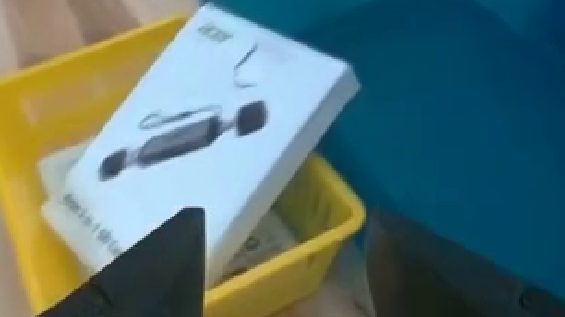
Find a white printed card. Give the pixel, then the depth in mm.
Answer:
(200, 133), 233 mm

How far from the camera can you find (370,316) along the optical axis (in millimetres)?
249

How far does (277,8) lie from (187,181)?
175 millimetres

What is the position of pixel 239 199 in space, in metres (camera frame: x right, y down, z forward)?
(-0.016, 0.014, 0.212)

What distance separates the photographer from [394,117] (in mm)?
326

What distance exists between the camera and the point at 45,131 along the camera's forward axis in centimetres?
28.9

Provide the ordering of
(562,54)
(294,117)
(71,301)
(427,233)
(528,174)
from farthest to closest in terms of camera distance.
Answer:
(562,54) > (528,174) > (294,117) > (427,233) > (71,301)

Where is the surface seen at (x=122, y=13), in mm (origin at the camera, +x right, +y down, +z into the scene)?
(-111, -100, 404)

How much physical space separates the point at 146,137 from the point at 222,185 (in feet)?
0.154

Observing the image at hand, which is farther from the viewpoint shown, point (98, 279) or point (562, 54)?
point (562, 54)

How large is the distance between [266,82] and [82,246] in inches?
3.81

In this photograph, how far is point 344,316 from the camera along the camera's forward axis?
0.249 metres

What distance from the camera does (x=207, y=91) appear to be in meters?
0.241

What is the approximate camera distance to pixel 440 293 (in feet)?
0.262

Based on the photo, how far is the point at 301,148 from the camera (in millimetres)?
219

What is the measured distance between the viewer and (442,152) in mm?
308

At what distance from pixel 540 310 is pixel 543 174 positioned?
0.798 ft
